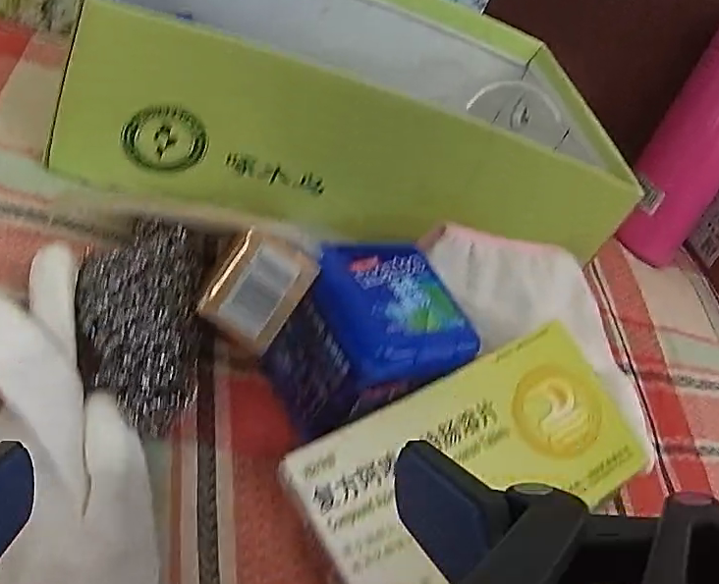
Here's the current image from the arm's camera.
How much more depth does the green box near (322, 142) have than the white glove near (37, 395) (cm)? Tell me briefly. 10.4 centimetres farther.
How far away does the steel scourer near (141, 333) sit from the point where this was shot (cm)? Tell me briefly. That's 21.8 centimetres.
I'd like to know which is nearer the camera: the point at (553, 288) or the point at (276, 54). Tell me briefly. The point at (276, 54).
